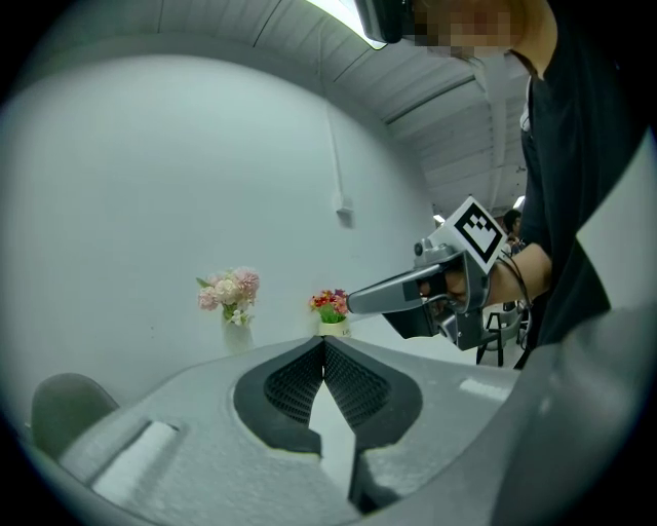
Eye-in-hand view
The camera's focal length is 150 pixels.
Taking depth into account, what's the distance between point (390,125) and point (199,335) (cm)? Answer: 235.5 centimeters
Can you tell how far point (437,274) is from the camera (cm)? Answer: 13.7 centimeters
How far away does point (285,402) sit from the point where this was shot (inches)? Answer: 2.5 inches
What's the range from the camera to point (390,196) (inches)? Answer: 43.7 inches
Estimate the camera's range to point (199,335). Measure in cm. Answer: 34.8 centimeters
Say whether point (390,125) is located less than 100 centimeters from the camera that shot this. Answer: Nope
